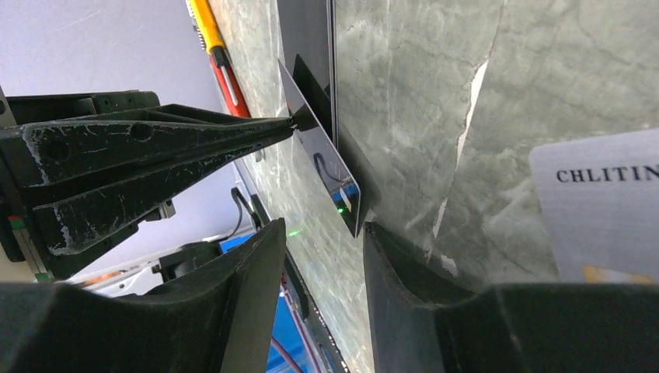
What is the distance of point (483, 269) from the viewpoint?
0.295ft

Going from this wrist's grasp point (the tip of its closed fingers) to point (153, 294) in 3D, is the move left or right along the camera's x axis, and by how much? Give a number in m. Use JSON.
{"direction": "left", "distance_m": 0.031}

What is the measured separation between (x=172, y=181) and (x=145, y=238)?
647 mm

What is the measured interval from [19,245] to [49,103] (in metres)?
0.07

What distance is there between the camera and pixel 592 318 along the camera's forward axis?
0.03m

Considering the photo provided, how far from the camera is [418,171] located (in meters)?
0.10

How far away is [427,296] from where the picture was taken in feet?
0.23

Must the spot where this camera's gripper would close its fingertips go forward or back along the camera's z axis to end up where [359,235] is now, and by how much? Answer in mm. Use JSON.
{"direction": "forward", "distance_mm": 20}

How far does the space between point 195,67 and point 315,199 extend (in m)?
0.45

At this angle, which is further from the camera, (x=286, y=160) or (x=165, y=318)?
(x=286, y=160)

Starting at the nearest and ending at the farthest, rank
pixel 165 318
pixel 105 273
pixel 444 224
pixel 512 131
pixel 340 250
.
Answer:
pixel 165 318 → pixel 512 131 → pixel 444 224 → pixel 340 250 → pixel 105 273

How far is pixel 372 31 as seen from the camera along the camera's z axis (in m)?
0.10

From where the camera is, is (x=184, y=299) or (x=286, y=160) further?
(x=286, y=160)

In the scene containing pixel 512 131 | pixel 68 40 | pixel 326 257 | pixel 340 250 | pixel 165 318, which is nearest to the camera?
pixel 165 318

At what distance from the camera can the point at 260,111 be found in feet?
0.95

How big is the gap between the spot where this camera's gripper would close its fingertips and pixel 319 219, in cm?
8.3

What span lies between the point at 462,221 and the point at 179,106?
18.0 centimetres

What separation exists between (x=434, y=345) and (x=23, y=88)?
0.63 meters

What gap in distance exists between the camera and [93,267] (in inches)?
26.87

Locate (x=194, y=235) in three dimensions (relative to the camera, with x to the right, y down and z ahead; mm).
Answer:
(-320, 114, 763)

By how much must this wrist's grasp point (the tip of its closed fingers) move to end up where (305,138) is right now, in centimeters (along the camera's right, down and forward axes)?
(-1.2, -4.5, 4.4)

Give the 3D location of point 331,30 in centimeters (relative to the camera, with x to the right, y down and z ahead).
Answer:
(-0.2, -5.6, 12.2)

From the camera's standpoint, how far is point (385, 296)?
0.08m

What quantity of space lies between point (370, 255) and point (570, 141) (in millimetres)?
71

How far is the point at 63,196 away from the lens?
5.24 inches

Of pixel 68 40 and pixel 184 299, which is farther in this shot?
pixel 68 40

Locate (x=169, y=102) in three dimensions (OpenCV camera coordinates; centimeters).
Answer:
(-28.2, -13.9, 57.0)
